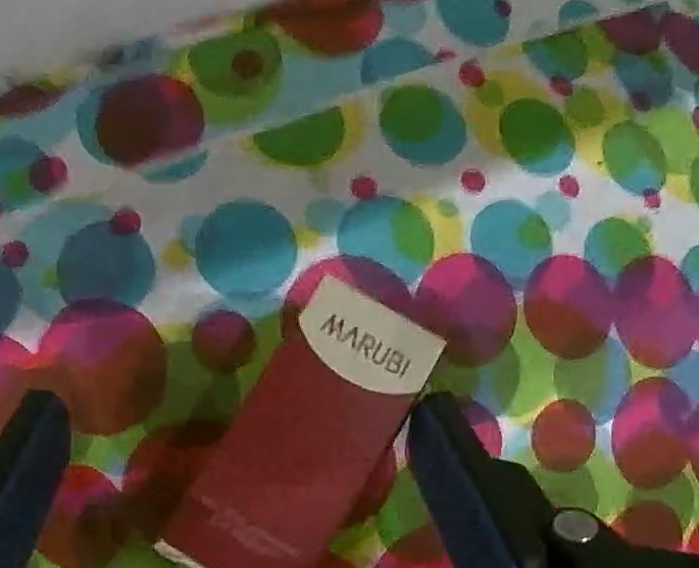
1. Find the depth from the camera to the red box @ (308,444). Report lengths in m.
Estimated at 0.113 m.
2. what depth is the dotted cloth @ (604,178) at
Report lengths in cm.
About 17.2 cm from the camera.
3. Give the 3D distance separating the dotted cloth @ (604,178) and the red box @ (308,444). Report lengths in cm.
roughly 11.7 cm
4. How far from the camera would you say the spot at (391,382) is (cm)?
Depth: 11.8 cm.
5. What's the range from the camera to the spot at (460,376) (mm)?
Roughly 150 mm from the viewpoint.
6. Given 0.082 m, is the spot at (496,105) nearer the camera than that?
no
